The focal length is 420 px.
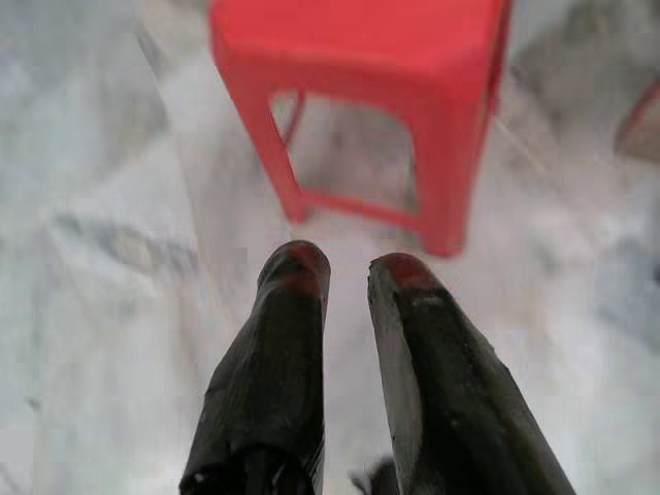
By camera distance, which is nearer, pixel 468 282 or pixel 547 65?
pixel 468 282

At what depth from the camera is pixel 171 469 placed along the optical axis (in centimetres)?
74.4

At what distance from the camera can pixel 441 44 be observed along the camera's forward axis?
1.119 ft

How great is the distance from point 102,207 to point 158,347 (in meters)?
0.348

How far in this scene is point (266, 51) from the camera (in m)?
0.377

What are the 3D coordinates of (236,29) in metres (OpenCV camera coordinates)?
(-0.084, -0.200, 0.389)

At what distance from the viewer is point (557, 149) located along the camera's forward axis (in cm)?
77.8

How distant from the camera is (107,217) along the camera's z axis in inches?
36.05

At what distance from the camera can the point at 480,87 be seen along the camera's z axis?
14.31 inches

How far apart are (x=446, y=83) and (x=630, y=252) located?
55.1 centimetres

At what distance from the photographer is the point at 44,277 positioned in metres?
0.911

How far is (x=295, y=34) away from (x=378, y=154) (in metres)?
0.485

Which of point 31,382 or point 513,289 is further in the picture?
point 31,382

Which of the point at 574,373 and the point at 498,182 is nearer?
the point at 574,373

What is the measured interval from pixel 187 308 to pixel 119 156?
0.408 meters

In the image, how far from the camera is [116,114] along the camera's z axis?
0.986m

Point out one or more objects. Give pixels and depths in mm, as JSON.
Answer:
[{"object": "stool", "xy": [362, 52], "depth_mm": 355}]

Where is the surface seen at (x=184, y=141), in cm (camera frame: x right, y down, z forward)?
(-31.7, -22.5, 92.5)
